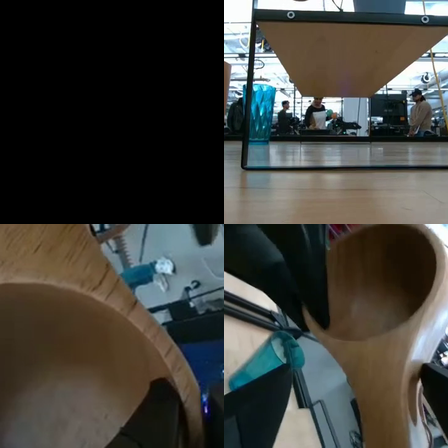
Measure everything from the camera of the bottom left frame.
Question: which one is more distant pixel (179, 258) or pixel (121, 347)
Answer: pixel (179, 258)

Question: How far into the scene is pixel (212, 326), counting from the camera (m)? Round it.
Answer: ~2.19 metres

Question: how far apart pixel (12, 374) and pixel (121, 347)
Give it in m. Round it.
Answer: ~0.03 metres

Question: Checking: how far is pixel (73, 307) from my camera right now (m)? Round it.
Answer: ~0.11 metres

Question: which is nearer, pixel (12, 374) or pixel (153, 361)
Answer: pixel (153, 361)

